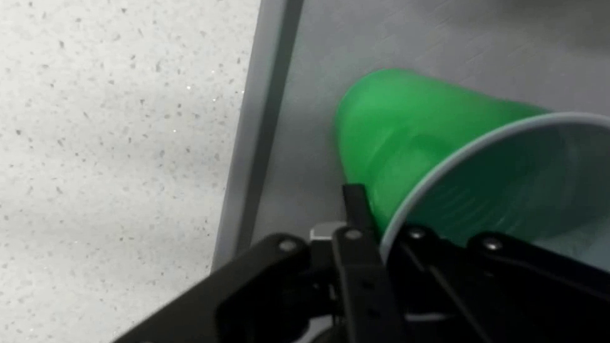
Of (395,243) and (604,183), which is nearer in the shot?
(395,243)

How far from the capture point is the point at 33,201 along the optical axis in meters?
0.249

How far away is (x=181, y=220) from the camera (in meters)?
0.262

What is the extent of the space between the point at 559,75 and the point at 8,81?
0.935 feet

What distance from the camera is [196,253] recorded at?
271 millimetres

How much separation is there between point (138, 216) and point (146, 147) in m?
0.043

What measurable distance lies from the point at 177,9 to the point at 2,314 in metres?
0.217

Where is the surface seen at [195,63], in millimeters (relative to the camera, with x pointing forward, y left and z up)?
(230, 56, 55)

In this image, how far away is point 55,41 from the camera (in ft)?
0.719

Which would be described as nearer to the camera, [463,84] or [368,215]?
[368,215]

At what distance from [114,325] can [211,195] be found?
0.364ft

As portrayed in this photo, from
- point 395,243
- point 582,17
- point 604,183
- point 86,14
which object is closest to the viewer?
point 395,243

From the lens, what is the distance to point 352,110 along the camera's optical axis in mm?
214

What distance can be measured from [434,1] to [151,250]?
20.6cm

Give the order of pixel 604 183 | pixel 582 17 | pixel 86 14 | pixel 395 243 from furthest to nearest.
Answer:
pixel 582 17 > pixel 86 14 > pixel 604 183 > pixel 395 243

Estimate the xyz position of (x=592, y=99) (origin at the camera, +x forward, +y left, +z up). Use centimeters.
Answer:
(25.5, -15.4, 3.9)

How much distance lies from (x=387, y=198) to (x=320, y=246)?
0.092 feet

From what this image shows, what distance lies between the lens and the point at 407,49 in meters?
0.235

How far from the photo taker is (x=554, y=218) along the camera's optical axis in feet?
0.598

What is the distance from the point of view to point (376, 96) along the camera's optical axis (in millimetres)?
199

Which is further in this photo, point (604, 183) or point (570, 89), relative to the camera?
point (570, 89)

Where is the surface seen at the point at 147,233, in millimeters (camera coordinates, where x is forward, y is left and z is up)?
(263, 92, -36)

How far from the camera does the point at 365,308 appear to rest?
0.091 m
